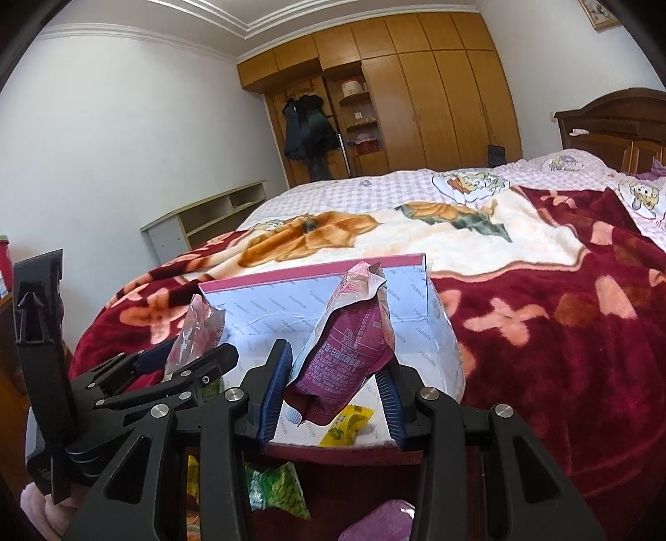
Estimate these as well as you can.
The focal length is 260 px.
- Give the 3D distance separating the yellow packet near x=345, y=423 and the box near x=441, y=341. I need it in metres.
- 0.113 metres.
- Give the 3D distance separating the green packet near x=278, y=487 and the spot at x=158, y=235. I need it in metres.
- 1.660 metres.
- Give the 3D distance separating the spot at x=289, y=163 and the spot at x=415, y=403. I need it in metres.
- 3.680 metres.
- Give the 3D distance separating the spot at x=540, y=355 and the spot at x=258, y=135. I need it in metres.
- 3.372 metres.
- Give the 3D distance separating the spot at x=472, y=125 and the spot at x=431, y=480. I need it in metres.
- 3.027 metres.
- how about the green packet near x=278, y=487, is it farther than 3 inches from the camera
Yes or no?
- Yes.
